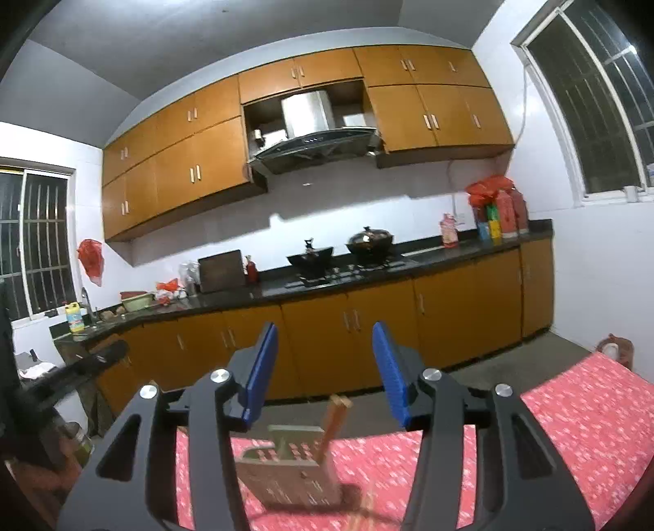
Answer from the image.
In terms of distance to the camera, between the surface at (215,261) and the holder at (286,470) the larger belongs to the surface at (215,261).
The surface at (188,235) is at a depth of 200 cm.
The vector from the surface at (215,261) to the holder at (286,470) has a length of 195 cm.
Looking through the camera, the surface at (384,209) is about 188 cm away.
